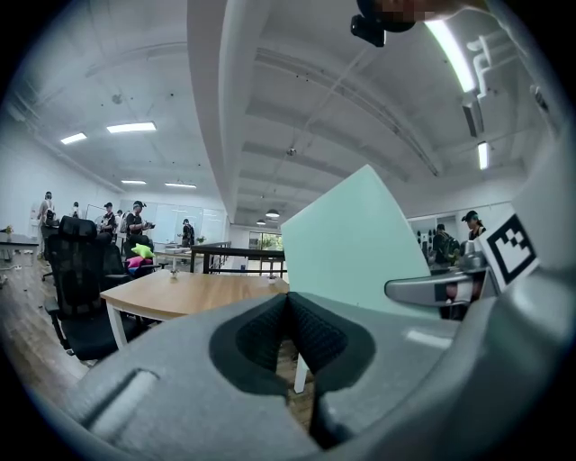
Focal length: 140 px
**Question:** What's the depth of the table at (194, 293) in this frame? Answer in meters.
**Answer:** The camera is 0.693 meters from the table at (194, 293).

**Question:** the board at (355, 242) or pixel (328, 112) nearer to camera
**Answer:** the board at (355, 242)

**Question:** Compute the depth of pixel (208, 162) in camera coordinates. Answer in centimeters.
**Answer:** Estimated at 408.4 centimeters.

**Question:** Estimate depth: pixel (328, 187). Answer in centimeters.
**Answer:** Pixel (328, 187) sits about 551.0 centimeters away.

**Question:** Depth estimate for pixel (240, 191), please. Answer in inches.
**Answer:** It's roughly 236.4 inches from the lens.

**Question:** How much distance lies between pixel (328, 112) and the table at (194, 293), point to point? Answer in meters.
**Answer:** roughly 3.357 meters

